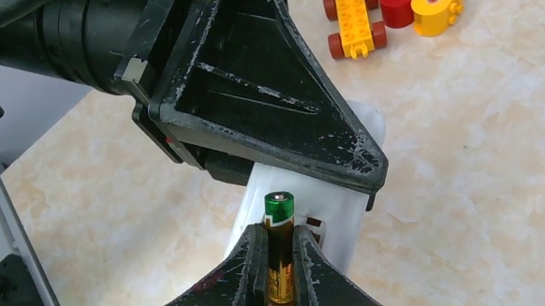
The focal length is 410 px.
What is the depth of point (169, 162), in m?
0.472
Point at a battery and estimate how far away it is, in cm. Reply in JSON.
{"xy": [278, 200], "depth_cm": 13.7}
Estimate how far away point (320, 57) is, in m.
0.469
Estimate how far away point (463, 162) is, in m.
0.362
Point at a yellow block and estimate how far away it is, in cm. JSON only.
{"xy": [435, 4], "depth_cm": 40.9}
